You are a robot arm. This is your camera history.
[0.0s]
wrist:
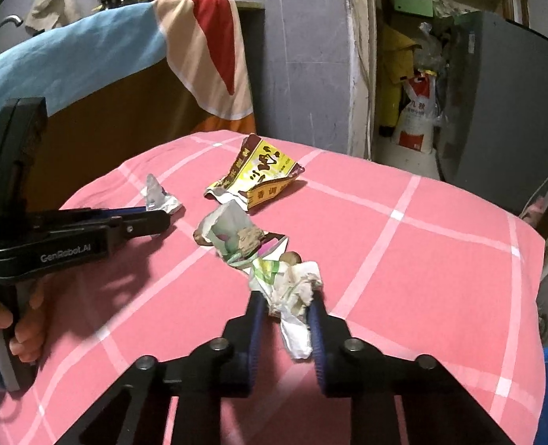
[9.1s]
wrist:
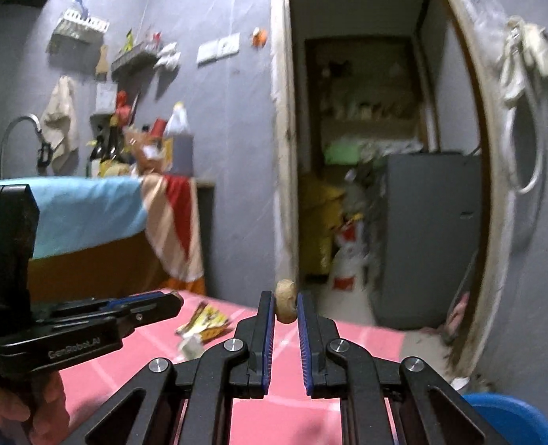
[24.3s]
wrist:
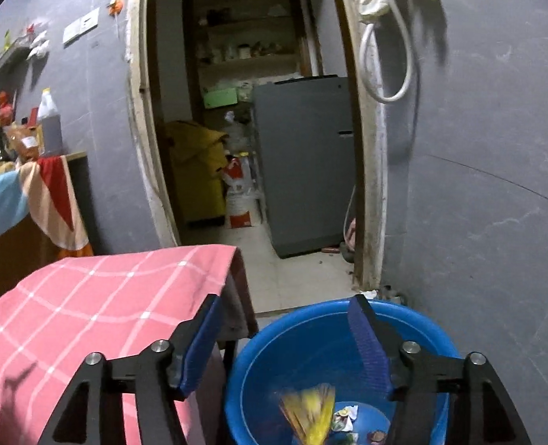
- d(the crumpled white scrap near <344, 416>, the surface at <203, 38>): 2322 mm
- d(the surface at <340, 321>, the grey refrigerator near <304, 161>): 845 mm
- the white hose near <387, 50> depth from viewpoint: 548 mm
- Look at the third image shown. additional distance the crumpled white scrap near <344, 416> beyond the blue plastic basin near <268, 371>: 65 mm
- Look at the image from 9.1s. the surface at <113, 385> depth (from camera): 189 mm
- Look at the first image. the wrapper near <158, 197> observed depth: 197 mm
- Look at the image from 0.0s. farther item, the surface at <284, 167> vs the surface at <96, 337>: The surface at <284, 167>
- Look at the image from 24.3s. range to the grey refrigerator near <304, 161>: 1063 mm
